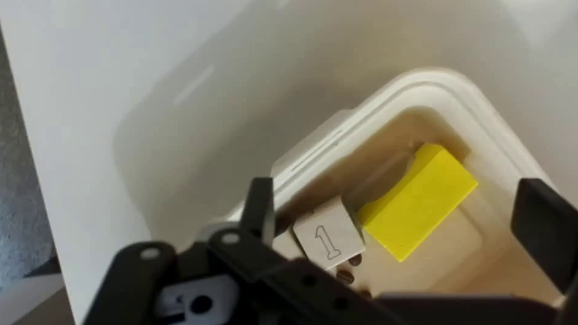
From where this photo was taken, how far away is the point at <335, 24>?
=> From where the picture was taken, the point at <335, 24> is about 258mm away.
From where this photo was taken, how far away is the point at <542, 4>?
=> From where the picture was taken, the point at <542, 4> is about 251mm away.
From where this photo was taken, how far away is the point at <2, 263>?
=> From where the picture was taken, the point at <2, 263> is about 1122mm away.
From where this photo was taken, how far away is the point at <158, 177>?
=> From where the picture was taken, the point at <158, 177> is about 277mm away.
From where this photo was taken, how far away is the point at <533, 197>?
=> From where the picture was taken, the point at <533, 197> is about 145mm away.
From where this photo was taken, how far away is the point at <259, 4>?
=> From where the picture was taken, the point at <259, 4> is about 258mm away.
